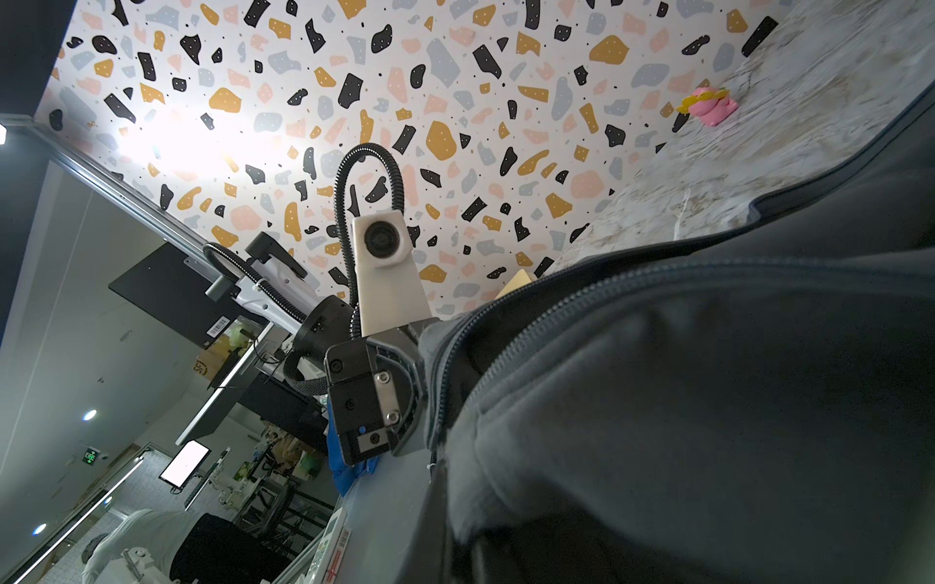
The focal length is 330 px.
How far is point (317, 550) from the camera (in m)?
0.61
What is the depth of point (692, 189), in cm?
41.7
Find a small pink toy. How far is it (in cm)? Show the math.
Location: (709, 104)
Opposite edges: (694, 90), (720, 122)
Apparent size = sqrt((720 - 694)^2 + (122 - 90)^2) = 41 px
True size: about 5.7 cm
Depth = focal length * true size / apparent size = 330 * 5.7 / 41 = 45.9 cm
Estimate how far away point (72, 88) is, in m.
0.62
